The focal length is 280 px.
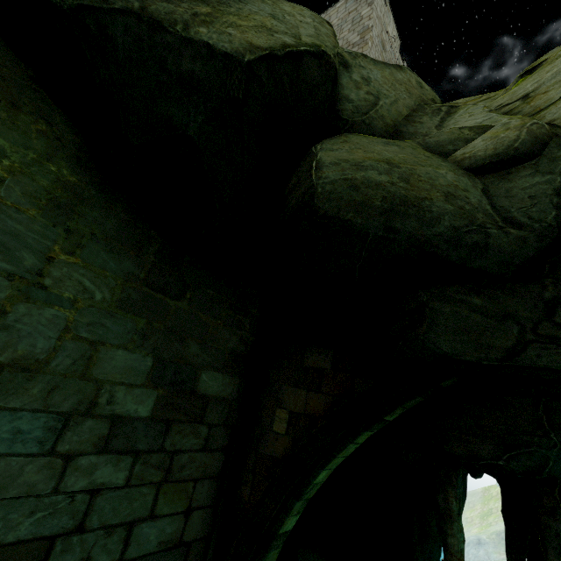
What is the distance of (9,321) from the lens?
3066 mm

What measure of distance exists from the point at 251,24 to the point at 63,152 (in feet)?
9.14

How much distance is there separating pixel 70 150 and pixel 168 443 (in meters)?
4.39

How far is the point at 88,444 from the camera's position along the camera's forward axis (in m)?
3.54

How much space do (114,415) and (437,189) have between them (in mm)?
5090

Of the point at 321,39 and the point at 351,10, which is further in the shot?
the point at 351,10

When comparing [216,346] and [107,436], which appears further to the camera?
[216,346]

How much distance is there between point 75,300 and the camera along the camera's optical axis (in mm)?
3561

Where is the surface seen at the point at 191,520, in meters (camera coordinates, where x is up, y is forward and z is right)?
(-3.90, 4.56, -1.45)

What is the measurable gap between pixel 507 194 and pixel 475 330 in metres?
1.75

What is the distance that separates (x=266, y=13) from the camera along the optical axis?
3.40m

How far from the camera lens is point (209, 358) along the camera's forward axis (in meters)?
5.07

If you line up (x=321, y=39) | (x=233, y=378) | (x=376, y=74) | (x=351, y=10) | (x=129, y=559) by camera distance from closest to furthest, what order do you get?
(x=321, y=39) < (x=129, y=559) < (x=376, y=74) < (x=233, y=378) < (x=351, y=10)

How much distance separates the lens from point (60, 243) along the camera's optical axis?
3.49 m

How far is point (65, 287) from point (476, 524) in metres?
97.0

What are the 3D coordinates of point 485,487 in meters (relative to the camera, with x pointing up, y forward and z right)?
(-55.48, 75.06, 54.77)

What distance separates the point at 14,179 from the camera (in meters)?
3.19

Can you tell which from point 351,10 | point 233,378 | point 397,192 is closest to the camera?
point 397,192

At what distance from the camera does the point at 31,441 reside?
313 cm

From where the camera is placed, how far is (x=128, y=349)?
13.1 ft

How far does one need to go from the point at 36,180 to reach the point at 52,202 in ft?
0.90

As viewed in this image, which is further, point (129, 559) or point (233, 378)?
point (233, 378)

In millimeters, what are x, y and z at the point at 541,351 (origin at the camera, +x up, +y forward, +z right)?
(-849, 3373, 3136)
